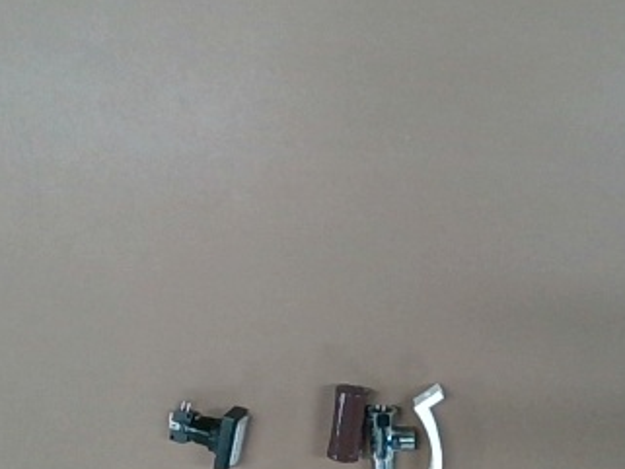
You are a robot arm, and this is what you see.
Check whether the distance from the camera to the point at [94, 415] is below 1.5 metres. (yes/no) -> Yes.
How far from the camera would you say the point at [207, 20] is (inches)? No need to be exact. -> Around 25 inches.
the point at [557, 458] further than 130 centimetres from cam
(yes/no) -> No.
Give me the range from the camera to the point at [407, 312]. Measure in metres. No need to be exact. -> Its depth is about 0.63 metres.
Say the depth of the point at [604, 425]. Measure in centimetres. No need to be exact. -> About 63 centimetres from the camera.
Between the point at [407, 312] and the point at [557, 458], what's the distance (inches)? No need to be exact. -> I'd say 7 inches.
